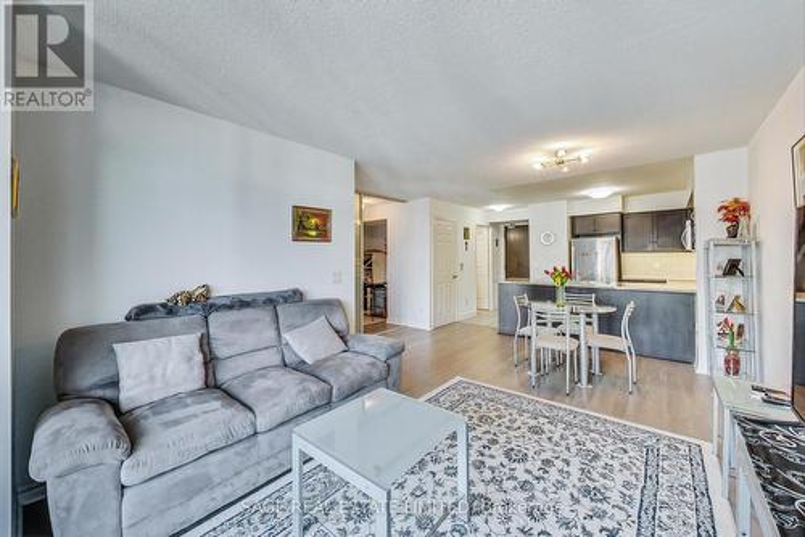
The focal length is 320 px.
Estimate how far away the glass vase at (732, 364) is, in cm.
311.3
